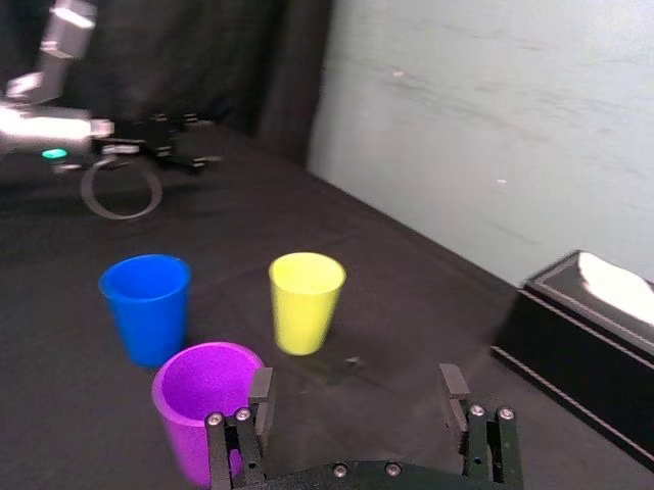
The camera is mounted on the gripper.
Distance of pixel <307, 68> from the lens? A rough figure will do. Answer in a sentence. I'd say 949 millimeters.
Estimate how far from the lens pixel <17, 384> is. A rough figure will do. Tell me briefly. Depth: 316 millimeters.
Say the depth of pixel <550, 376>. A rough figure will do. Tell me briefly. Looks like 372 millimeters.
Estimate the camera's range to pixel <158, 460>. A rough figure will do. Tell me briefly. 280 millimeters, roughly.
